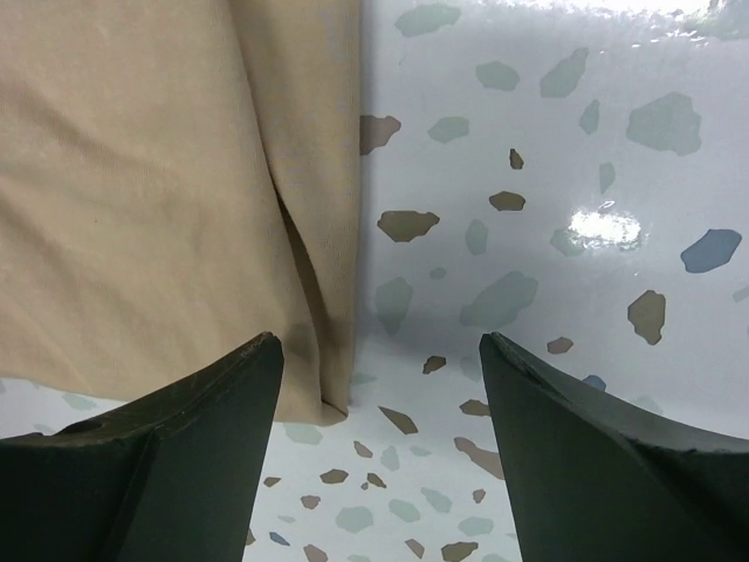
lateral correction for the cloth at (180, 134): Left: 61 millimetres.
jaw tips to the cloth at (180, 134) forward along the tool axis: 44 millimetres.
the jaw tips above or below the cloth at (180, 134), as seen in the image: Below.
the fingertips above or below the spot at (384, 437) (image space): Above.
